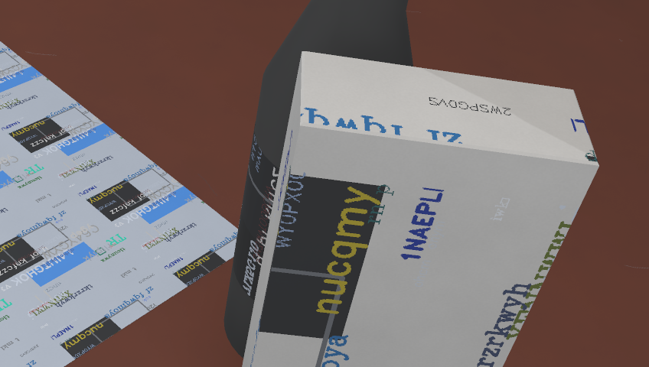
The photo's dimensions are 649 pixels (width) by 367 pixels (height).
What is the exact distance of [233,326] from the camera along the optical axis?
0.428 meters

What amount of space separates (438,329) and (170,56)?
314 millimetres

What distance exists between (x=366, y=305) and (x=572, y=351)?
176 mm

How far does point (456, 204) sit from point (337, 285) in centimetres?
5.4

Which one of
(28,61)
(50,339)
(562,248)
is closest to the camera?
(50,339)

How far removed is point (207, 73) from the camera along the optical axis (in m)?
0.589

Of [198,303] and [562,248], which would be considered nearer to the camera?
[198,303]

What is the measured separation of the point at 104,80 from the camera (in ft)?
1.854

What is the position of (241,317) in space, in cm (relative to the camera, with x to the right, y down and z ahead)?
(-3.6, 5.9, 41.9)

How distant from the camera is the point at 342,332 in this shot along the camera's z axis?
0.346 m

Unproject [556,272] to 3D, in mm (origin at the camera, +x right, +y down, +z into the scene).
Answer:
(124, 48, 510)

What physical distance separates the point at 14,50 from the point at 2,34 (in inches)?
0.68

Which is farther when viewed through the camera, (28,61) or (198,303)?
(28,61)

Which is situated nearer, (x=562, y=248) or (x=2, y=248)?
(x=2, y=248)

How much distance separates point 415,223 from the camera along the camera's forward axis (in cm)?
31.0

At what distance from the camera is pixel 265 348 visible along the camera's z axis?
35.2cm

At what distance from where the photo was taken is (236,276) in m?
0.412

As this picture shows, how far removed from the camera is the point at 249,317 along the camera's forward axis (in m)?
0.414

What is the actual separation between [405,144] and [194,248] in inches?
8.42

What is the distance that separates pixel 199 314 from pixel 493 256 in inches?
6.88

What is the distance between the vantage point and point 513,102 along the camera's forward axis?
309 millimetres

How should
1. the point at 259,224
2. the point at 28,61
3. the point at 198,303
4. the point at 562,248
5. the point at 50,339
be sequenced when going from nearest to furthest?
the point at 259,224, the point at 50,339, the point at 198,303, the point at 562,248, the point at 28,61

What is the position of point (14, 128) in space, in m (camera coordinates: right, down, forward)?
(-0.169, -0.030, 0.520)
